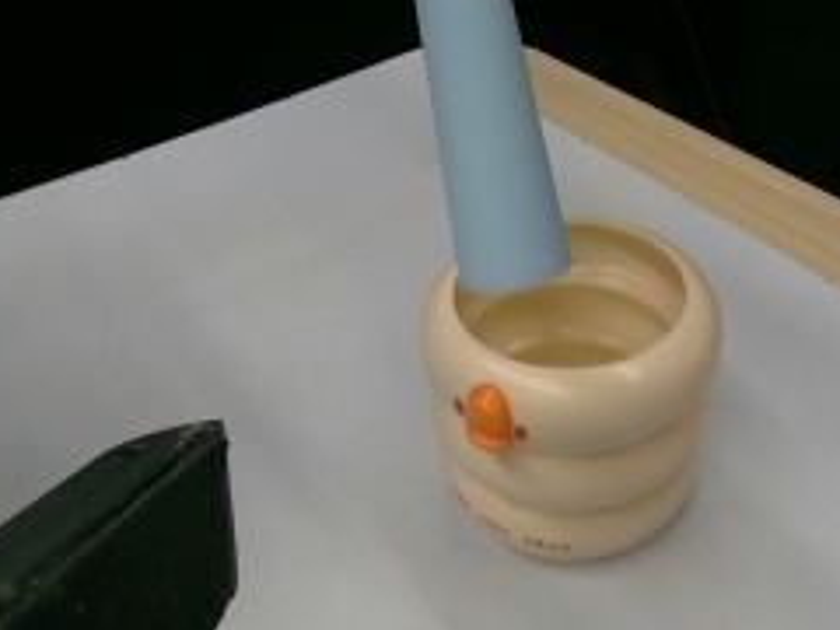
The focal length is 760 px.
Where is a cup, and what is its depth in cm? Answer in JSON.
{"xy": [551, 341], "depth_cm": 30.0}
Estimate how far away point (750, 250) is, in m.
0.422
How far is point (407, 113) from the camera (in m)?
0.558
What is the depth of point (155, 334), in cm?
40.3
